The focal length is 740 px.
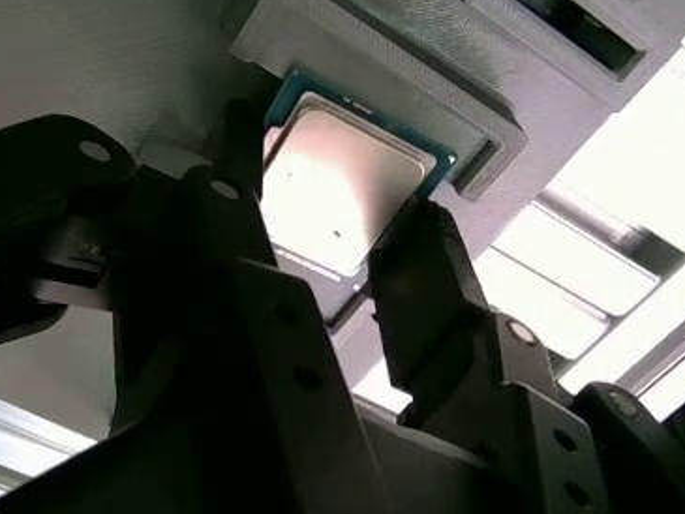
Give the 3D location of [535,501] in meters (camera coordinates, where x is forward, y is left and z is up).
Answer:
(0.083, -0.021, -0.027)

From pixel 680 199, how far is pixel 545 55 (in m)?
0.071

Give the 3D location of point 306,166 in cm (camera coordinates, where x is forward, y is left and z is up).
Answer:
(14.5, 0.7, 1.8)

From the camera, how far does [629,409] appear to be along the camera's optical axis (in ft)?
0.386

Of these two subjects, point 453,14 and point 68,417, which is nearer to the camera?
point 453,14

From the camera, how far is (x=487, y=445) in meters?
0.099

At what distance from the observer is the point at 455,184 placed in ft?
0.505

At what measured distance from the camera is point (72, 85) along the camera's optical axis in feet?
0.472

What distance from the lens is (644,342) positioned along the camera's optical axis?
20.2 centimetres

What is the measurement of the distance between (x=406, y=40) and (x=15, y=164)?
7.9 cm

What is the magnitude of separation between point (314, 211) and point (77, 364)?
0.260 ft

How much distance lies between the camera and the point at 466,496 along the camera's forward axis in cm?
8.5

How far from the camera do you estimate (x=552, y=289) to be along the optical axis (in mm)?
190

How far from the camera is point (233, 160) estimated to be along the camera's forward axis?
0.410 ft

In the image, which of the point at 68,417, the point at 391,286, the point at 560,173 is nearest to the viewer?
the point at 391,286

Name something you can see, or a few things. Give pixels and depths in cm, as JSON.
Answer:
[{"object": "cpu", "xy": [338, 175], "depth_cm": 14.7}]

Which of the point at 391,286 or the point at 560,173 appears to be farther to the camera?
the point at 560,173

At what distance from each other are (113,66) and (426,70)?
0.061 meters
